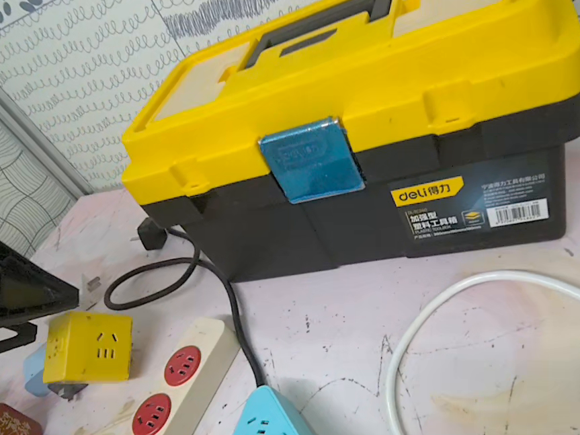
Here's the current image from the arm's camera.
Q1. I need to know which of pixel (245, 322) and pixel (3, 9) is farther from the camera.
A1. pixel (3, 9)

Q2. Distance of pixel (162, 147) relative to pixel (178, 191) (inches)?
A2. 1.4 in

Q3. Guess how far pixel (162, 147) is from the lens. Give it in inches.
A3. 14.8 in

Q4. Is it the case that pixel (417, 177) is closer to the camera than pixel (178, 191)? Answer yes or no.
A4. yes

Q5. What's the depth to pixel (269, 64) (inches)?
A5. 14.2 in

